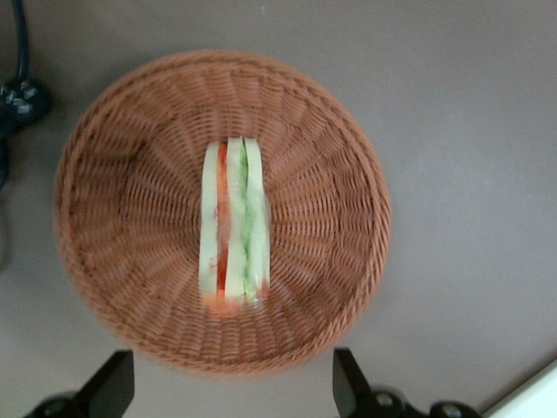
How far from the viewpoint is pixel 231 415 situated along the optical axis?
402 mm

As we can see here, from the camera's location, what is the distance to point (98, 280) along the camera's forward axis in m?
0.317

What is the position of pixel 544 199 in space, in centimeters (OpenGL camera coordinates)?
(26.9, 1.0, -34.7)

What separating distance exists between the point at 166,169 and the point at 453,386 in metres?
0.392

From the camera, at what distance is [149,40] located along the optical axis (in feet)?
1.078

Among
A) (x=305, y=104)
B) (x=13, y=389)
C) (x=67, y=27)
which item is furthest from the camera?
(x=13, y=389)

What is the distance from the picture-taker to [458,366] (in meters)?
0.384

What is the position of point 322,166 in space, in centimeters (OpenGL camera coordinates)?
(4.2, 4.0, -33.0)

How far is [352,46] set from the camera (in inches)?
12.80

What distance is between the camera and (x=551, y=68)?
325mm

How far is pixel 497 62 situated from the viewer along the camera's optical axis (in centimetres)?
32.5

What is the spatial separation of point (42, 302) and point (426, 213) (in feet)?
1.383

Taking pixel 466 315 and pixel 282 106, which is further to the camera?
pixel 466 315

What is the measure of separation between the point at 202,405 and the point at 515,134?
443 millimetres

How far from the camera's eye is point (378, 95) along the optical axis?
1.091ft

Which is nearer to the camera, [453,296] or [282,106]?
[282,106]

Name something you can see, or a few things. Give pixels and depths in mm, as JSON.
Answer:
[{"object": "basket", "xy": [222, 212], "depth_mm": 294}]

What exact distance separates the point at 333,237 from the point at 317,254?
24 millimetres
